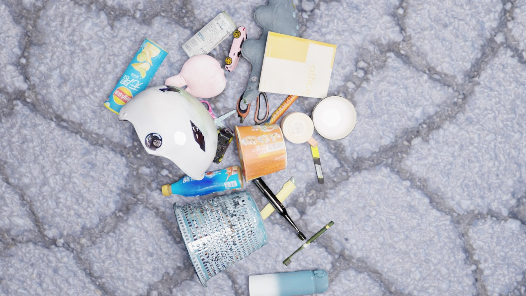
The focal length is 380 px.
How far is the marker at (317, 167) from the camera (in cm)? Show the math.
Edge pixels: (314, 146), (321, 183)
Actual size across the line of sight ≈ 10.5 cm
Size in pixels = sqrt((321 - 314)^2 + (183 - 146)^2) = 38 px
Depth = focal length * actual size / size in pixels = 380 * 10.5 / 38 = 105.0 cm
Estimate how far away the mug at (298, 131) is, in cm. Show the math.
Edge pixels: (280, 127), (314, 127)
Actual size across the line of sight ≈ 8.7 cm
Size in pixels = 314 - 280 = 34 px
Depth = focal length * actual size / size in pixels = 380 * 8.7 / 34 = 97.2 cm
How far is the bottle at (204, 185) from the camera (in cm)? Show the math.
Edge pixels: (161, 191), (242, 176)
Actual size across the line of sight ≈ 22.3 cm
Size in pixels = sqrt((242 - 161)^2 + (191 - 176)^2) = 82 px
Depth = focal length * actual size / size in pixels = 380 * 22.3 / 82 = 103.3 cm
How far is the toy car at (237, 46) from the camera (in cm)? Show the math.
Edge pixels: (242, 26), (229, 71)
Actual size across the line of sight ≈ 12.4 cm
Size in pixels = sqrt((242 - 229)^2 + (71 - 26)^2) = 47 px
Depth = focal length * actual size / size in pixels = 380 * 12.4 / 47 = 100.3 cm
